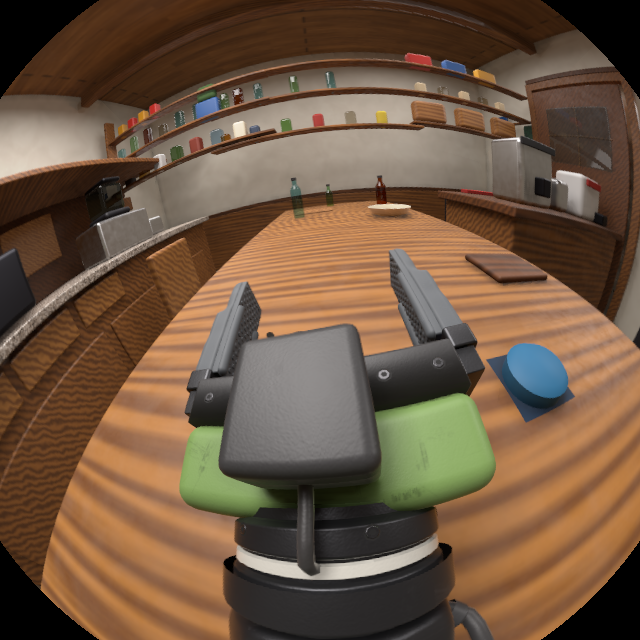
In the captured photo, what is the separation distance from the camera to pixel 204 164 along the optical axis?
2.673m

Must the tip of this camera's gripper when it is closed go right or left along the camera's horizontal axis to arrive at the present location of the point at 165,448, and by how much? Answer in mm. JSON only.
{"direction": "left", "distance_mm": 183}

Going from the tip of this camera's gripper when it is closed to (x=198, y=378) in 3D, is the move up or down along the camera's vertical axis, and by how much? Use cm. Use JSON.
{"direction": "down", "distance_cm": 5.2}

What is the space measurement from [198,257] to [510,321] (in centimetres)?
246.7

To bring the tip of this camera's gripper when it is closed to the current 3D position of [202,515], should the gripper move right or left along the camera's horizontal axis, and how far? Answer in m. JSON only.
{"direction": "left", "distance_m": 0.109}

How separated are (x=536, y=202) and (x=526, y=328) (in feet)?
4.452

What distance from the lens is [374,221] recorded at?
3.675 ft

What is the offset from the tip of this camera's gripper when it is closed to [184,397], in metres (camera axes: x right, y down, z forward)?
(-0.188, 0.133, 0.119)

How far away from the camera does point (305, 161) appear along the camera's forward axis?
275.4cm

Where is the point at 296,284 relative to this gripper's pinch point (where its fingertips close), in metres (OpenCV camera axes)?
(-0.055, -0.056, 0.381)

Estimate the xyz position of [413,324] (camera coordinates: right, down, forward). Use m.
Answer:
(0.049, 0.002, 0.116)

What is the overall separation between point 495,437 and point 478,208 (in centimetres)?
148.9

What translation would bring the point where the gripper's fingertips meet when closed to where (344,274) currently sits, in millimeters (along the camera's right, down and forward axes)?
(58, -83, 395)

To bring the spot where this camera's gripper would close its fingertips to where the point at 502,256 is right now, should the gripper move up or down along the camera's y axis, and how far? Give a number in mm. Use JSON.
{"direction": "up", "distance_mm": 157}

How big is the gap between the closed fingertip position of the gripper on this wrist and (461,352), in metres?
0.103

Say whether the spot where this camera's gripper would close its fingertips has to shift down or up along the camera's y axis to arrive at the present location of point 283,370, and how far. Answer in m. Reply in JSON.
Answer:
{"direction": "down", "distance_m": 0.037}

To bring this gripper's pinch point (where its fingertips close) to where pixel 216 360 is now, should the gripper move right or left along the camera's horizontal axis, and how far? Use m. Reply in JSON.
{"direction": "left", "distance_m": 0.050}

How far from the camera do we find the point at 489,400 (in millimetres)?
207

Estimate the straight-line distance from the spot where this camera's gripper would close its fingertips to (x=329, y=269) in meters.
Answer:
0.448

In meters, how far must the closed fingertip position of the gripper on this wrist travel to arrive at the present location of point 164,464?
0.259
